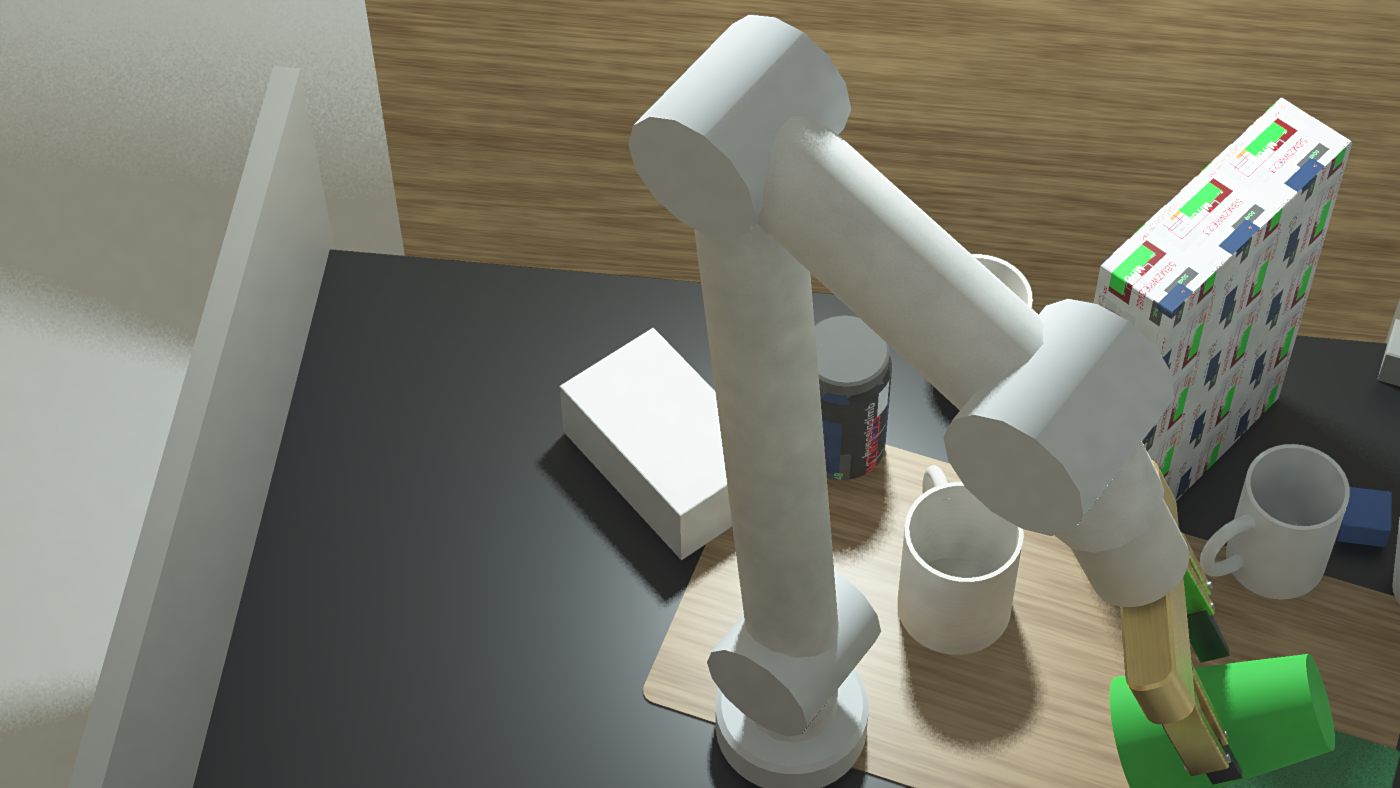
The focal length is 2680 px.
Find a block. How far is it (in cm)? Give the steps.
Pixel: (1366, 518)
Edge pixels: (1362, 543), (1369, 489)
Apparent span = sqrt((1369 - 1362)**2 + (543 - 489)**2) = 54 px
True span ~ 3.9 cm
Distance = focal length * true span / apparent span = 2680 * 3.9 / 54 = 193.6 cm
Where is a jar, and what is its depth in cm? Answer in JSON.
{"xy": [852, 395], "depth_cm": 187.0}
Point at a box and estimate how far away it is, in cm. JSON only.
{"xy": [1228, 282], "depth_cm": 172.8}
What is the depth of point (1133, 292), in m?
1.692
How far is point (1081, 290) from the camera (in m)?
2.423
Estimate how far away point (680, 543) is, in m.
1.898
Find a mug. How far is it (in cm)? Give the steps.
Pixel: (1272, 543)
Edge pixels: (1251, 590), (1307, 447)
Apparent span = sqrt((1307 - 1251)**2 + (590 - 447)**2) = 154 px
True span ~ 11.0 cm
Distance = focal length * true span / apparent span = 2680 * 11.0 / 154 = 191.4 cm
